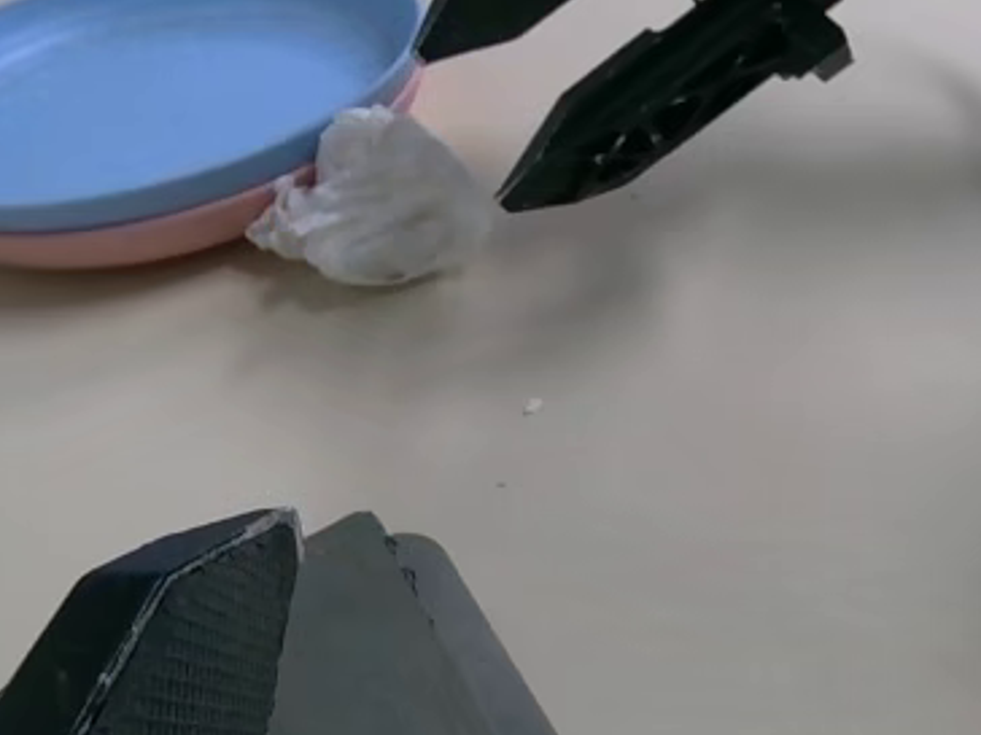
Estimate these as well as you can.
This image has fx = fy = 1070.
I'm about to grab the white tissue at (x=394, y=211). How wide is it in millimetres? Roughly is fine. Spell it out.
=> Forty-seven millimetres.
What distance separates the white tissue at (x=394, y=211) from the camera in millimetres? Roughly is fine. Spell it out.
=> Three hundred one millimetres.
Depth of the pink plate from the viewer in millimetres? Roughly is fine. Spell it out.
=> Three hundred eleven millimetres.
